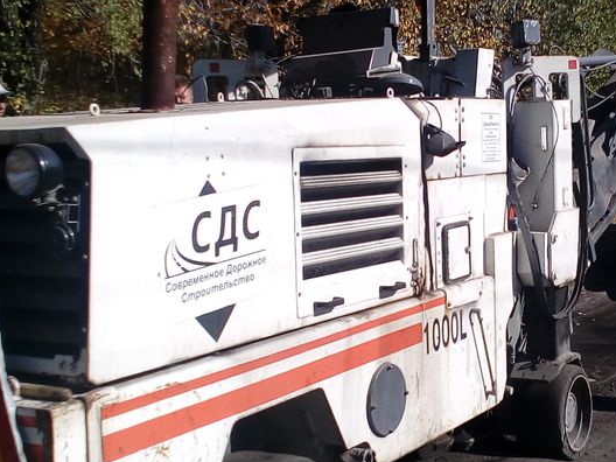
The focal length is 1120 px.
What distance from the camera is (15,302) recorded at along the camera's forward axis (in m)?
3.94

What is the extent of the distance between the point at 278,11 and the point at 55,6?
2433 mm

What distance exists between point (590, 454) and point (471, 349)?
1.34m

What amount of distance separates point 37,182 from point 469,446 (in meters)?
3.47

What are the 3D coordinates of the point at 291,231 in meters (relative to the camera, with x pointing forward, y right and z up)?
(4.57, -0.06, 0.00)

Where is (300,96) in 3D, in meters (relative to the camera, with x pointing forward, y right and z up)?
(6.27, -0.04, 0.75)

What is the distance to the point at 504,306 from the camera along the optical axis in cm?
603

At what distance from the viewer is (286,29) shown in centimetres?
1217

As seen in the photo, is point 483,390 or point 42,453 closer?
point 42,453

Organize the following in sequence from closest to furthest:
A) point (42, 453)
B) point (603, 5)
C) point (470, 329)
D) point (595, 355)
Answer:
1. point (42, 453)
2. point (470, 329)
3. point (595, 355)
4. point (603, 5)

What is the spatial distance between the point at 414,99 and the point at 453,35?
24.8 ft

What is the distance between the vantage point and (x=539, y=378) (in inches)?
245

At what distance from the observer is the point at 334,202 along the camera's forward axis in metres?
4.82

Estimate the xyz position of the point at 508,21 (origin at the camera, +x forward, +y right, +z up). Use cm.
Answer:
(1395, 251, 264)

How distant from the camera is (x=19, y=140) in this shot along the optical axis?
3854mm

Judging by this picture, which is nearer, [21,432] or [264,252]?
[21,432]

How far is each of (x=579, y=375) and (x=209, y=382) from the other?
10.1ft

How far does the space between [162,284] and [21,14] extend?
7.82 m

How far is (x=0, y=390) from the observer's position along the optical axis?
3.69 meters

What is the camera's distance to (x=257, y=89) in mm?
6135

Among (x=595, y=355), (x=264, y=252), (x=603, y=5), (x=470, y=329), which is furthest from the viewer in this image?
(x=603, y=5)

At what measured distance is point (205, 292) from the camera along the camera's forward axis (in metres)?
4.14

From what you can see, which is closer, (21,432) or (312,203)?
(21,432)
